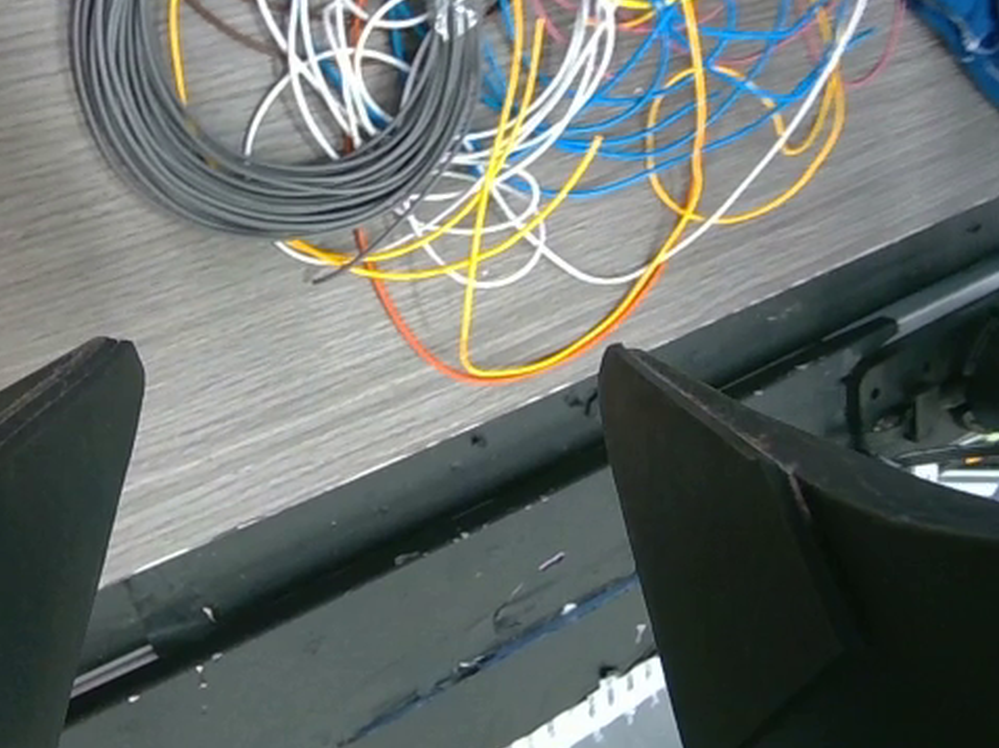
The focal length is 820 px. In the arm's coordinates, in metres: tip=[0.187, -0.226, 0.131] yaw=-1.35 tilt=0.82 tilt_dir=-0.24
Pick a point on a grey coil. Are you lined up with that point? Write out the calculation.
Grey coil: pixel (201, 178)
Where the gripper would land, going straight down: (206, 266)
Gap right in the image ≈ -0.004 m
Gap up in the image ≈ 0.029 m
Image right, in the arm's axes = (cos(yaw), sin(yaw)) = (cos(-1.35), sin(-1.35)) = (0.219, -0.976)
Image up, in the arm's axes = (-sin(yaw), cos(yaw)) = (0.976, 0.219)
Move = gap right · image right + gap up · image up = -0.004 · (0.219, -0.976) + 0.029 · (0.976, 0.219) = (0.027, 0.010) m
Goal = tip + move = (0.187, -0.226) + (0.027, 0.010) = (0.214, -0.216) m
Distance to move = √(0.027² + 0.010²) = 0.029 m
Lined up (within 0.02 m)? 0.029 ≥ 0.02, so no
